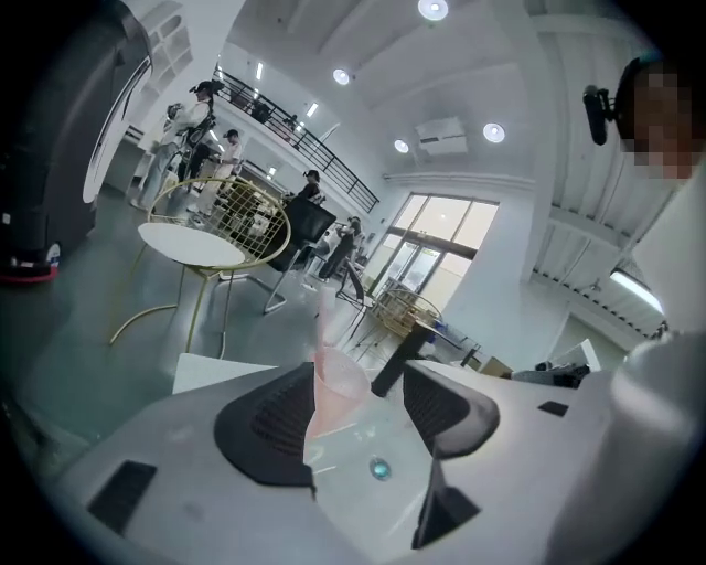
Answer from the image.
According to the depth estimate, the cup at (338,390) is 0.15m from the camera.
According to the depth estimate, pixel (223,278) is 1.13m from the camera.
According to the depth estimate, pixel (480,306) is 2.92m from the camera.
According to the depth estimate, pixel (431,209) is 4.88m from the camera.
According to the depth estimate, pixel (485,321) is 2.75m from the camera.
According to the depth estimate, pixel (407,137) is 4.14m from the camera.
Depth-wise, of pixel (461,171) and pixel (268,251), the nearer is pixel (268,251).
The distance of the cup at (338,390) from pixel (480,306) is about 3.80m.
